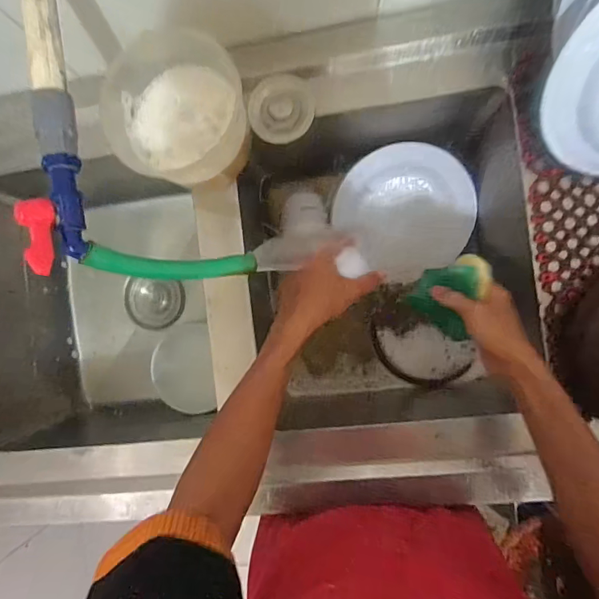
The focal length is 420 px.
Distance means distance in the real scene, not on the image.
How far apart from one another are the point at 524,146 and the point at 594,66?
0.12 m

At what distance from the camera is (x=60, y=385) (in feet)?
2.42

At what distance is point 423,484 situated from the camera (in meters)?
0.53

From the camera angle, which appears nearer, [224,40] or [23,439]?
[224,40]

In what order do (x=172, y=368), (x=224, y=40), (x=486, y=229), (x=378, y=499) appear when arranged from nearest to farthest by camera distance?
(x=224, y=40) < (x=378, y=499) < (x=486, y=229) < (x=172, y=368)

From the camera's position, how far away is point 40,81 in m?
0.31

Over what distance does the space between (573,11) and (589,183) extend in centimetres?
18.6

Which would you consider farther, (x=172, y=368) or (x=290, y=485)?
(x=172, y=368)

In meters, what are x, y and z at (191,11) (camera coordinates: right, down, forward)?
(-0.116, -0.303, 0.431)

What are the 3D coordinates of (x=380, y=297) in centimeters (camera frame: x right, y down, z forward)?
(13.7, -0.3, 74.0)

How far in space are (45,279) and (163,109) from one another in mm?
429

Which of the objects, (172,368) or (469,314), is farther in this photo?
(172,368)

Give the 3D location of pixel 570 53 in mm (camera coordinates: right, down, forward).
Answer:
(251, -229, 403)

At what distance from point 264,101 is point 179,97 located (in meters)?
0.11

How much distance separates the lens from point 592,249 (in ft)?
1.69

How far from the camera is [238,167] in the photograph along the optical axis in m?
0.55

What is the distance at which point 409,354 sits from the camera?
732 mm

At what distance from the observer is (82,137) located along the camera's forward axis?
59.6cm

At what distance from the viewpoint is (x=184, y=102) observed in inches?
18.77

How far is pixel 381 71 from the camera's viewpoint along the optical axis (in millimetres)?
525

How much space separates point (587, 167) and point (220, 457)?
0.49 metres

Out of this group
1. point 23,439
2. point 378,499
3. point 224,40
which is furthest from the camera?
point 23,439

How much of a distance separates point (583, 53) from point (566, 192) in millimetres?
160
